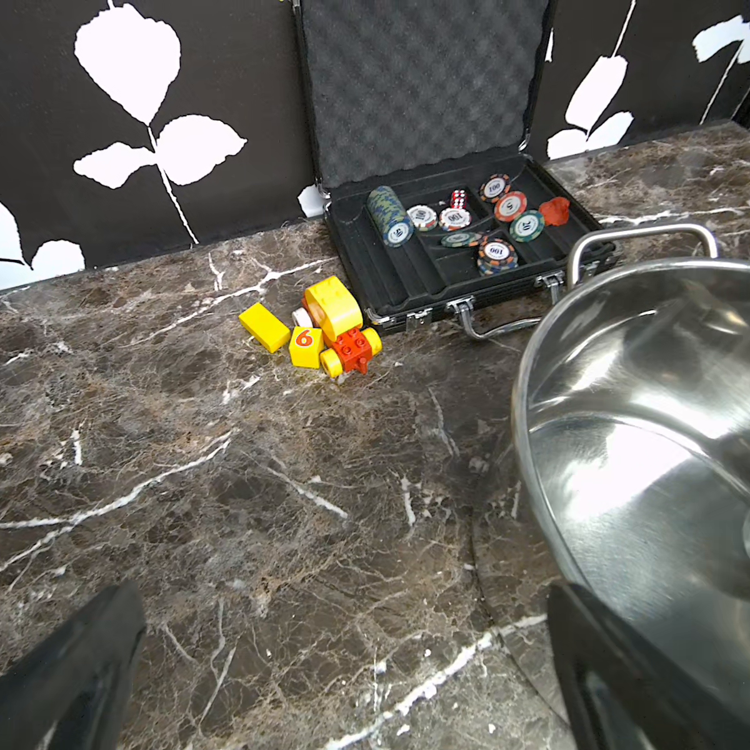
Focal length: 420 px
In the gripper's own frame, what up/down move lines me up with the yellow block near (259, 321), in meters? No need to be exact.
The gripper should go 0.08 m down.
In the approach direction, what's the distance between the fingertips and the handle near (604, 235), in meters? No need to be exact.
That'd be 0.22 m.
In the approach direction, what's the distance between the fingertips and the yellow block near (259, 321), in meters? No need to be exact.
That'd be 0.37 m.
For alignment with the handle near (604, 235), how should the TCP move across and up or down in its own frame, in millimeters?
Move 173 mm right and 33 mm up.
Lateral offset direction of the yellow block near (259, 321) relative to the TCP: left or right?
Left, that's it.
